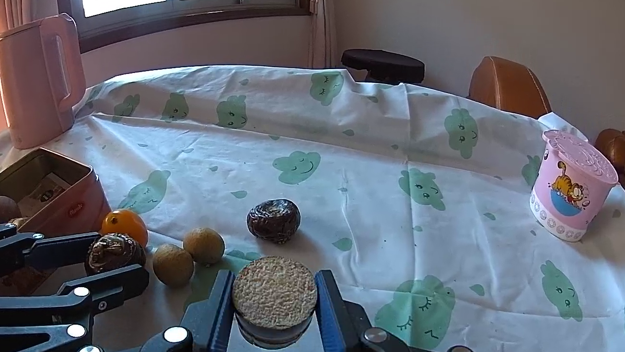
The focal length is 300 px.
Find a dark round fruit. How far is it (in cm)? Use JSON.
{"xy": [272, 221], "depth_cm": 19.7}
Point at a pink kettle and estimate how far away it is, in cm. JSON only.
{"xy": [41, 74], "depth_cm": 33.4}
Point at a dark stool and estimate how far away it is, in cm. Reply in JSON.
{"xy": [384, 67], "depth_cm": 165.7}
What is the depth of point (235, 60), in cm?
160.7
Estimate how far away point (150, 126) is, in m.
0.37
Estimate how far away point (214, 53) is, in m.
1.47
